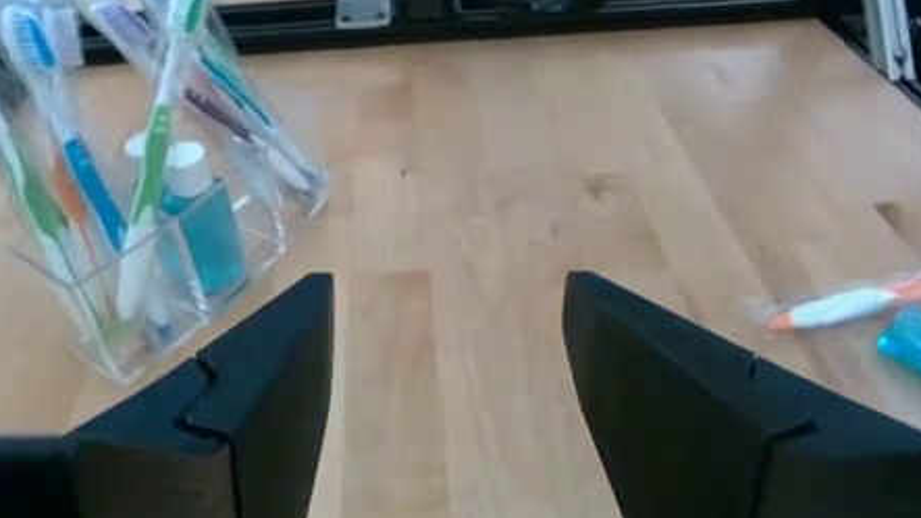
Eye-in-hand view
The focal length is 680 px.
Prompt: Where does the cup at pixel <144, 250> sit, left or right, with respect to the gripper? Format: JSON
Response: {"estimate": "left"}

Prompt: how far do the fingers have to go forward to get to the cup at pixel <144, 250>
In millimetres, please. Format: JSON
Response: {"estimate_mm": 204}

